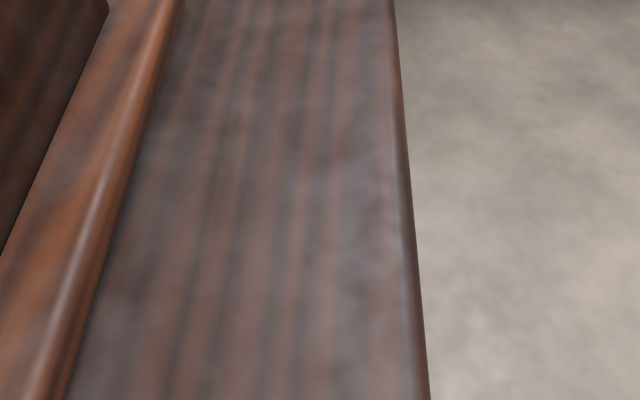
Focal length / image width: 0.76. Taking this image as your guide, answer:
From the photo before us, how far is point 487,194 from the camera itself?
122.7 cm

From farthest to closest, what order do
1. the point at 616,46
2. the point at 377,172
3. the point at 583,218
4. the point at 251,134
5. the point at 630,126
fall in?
the point at 616,46 > the point at 630,126 > the point at 583,218 > the point at 251,134 > the point at 377,172

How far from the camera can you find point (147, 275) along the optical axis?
0.248m

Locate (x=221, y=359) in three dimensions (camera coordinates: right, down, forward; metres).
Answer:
(-0.045, 0.073, 0.223)

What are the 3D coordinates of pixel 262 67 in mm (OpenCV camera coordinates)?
(-39, -91, 333)

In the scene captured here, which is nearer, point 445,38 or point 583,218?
point 583,218

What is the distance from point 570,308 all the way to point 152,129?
1.028 meters

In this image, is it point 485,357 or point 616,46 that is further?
point 616,46

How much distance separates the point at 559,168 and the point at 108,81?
122.6 centimetres

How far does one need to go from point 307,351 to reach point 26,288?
130mm

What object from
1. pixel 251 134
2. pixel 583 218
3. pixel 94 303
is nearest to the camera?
pixel 94 303

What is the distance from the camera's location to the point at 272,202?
0.270 meters

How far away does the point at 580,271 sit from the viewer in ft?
3.612

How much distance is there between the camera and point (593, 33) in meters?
1.559

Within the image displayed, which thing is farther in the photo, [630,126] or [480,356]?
[630,126]

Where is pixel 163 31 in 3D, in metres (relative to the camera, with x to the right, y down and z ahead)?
(-0.105, -0.113, 0.326)

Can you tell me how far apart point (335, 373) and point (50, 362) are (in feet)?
0.395

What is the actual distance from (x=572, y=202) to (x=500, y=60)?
53.4 centimetres

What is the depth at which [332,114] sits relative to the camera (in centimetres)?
30.6

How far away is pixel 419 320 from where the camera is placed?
23.4cm

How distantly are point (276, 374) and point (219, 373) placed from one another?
2.6 cm

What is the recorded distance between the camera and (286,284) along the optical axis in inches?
9.53

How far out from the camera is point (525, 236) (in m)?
1.156
